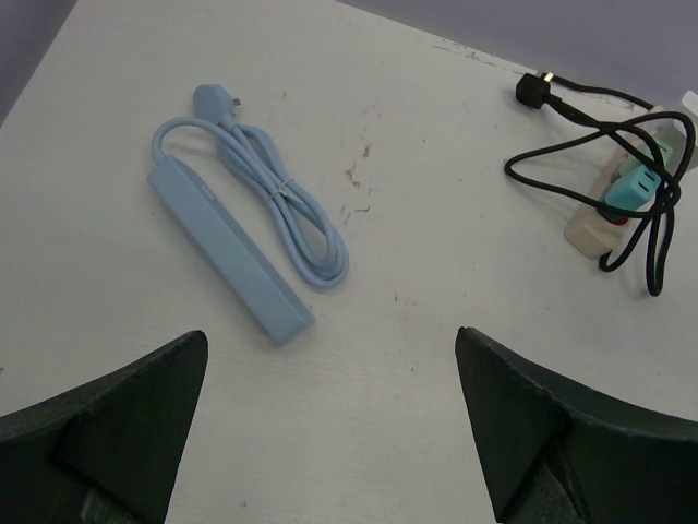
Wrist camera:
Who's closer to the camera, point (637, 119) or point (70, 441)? Point (70, 441).
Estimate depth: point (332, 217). 0.394 m.
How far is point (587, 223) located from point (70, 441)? 0.469 m.
